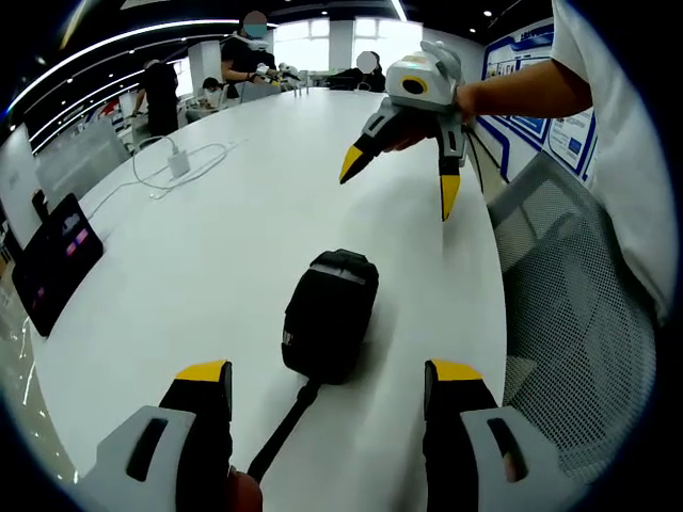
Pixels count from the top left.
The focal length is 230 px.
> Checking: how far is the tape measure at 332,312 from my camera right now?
I'd say 0.113 m.
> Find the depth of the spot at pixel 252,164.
Somewhere near 0.409 m.
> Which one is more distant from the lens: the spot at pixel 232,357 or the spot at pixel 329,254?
I'd go with the spot at pixel 232,357.
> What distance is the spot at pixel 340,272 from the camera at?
0.123 m or so.
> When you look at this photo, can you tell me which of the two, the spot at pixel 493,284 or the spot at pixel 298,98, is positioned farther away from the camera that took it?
My answer is the spot at pixel 298,98.
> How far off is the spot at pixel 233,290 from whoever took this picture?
Somewhere near 0.215 m.
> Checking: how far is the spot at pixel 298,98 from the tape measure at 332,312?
About 1.351 m, straight-line.
